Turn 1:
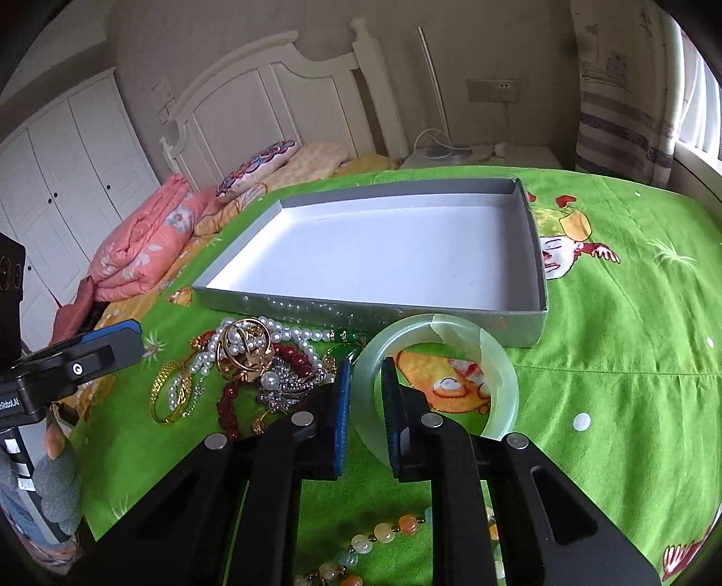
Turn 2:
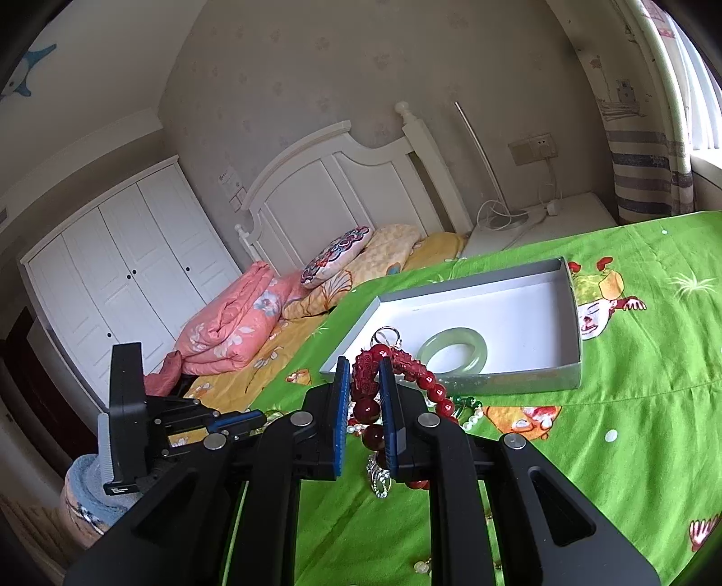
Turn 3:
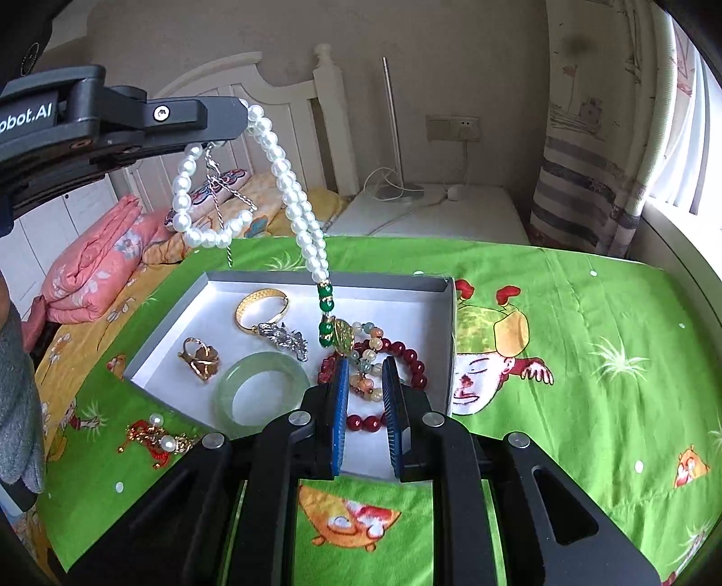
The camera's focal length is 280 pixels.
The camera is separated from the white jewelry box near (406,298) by 25.2 cm.
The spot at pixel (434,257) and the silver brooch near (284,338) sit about 18.6 cm from each other.
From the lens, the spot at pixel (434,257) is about 30.7 cm away.
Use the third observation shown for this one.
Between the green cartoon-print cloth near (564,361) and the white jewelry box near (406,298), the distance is 15.3 cm.
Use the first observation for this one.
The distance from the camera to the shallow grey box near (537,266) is 14.3 cm.
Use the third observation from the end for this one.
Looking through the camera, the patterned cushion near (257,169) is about 82.7 cm away.
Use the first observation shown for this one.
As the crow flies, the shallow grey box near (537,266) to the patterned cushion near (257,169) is 92.8 cm.
